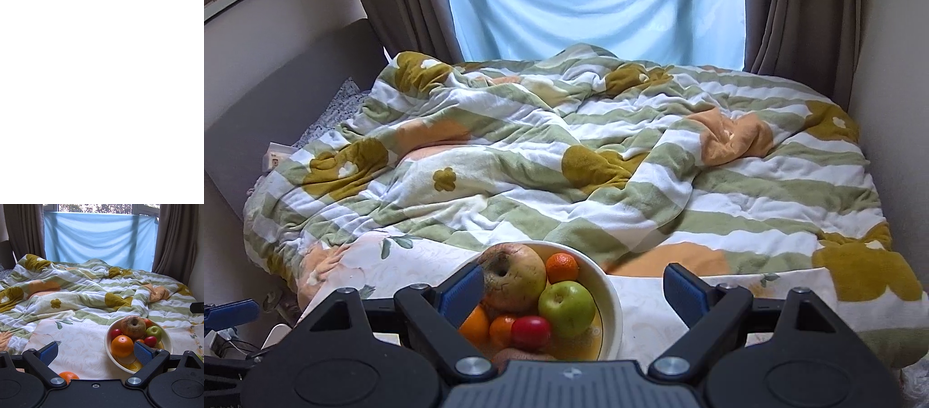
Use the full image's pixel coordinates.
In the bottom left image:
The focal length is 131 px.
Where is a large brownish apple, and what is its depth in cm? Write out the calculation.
Location: (133, 327)
Edges: (133, 315), (133, 339)
Apparent size = 339 - 315 = 24 px
Real size ~ 6.6 cm
Depth = focal length * real size / apparent size = 131 * 6.6 / 24 = 36.0 cm
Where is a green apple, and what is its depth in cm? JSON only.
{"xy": [153, 332], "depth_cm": 33.8}
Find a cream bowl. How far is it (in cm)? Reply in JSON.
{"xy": [168, 340], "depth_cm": 33.9}
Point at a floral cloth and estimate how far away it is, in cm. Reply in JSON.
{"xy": [82, 345], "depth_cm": 36.5}
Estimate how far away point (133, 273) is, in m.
1.085
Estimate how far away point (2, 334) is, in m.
0.612
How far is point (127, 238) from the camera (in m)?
1.268
